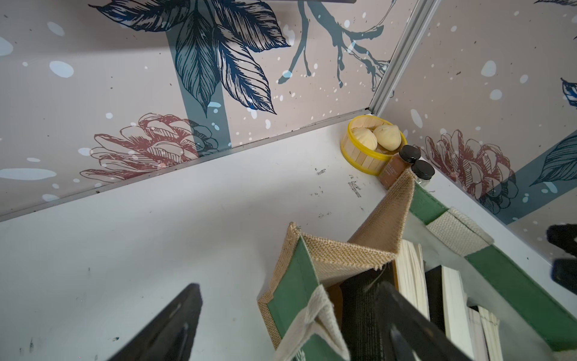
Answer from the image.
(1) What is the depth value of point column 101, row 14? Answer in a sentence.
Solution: The distance between the lens and point column 101, row 14 is 0.286 m.
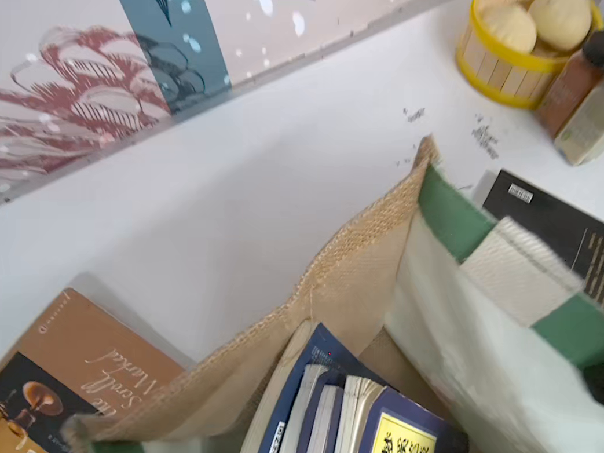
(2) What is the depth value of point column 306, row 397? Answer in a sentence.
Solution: The distance between the lens and point column 306, row 397 is 0.199 m.
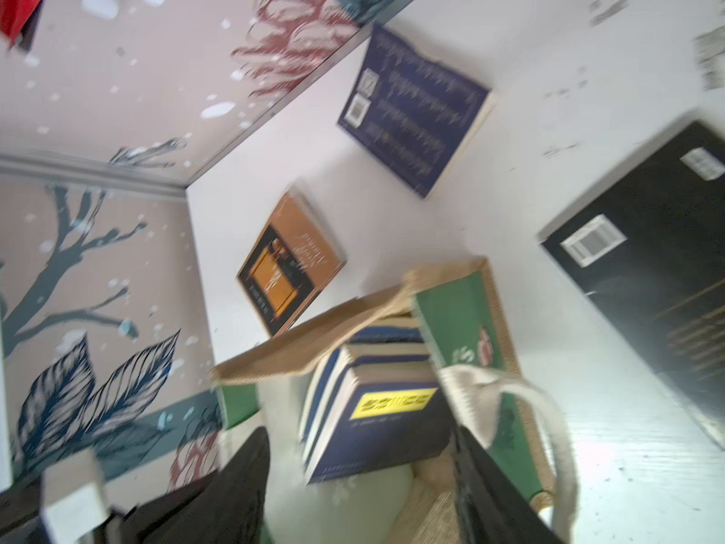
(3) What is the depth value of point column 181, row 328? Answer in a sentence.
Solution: The distance between the lens and point column 181, row 328 is 0.697 m.
